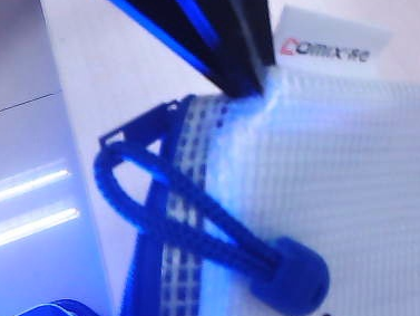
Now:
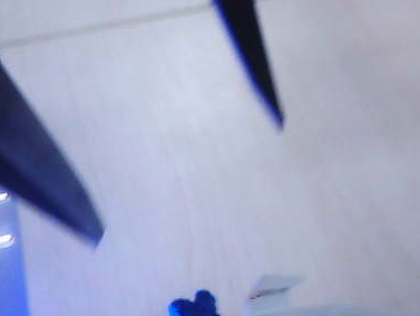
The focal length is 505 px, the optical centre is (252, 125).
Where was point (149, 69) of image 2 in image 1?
out of view
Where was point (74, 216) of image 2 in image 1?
moved
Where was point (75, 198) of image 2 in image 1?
moved
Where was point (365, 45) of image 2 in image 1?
out of view
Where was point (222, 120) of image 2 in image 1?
out of view
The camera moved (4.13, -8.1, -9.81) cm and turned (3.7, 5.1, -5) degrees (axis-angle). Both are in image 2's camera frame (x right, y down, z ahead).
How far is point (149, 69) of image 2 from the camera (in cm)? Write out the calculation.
Same point in image 1: out of view, so can't triangulate
Estimated depth ≈ 41.3 cm
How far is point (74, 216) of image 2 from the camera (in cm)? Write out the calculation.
Same point in image 1: it moved, so can't triangulate
Estimated depth ≈ 14.8 cm
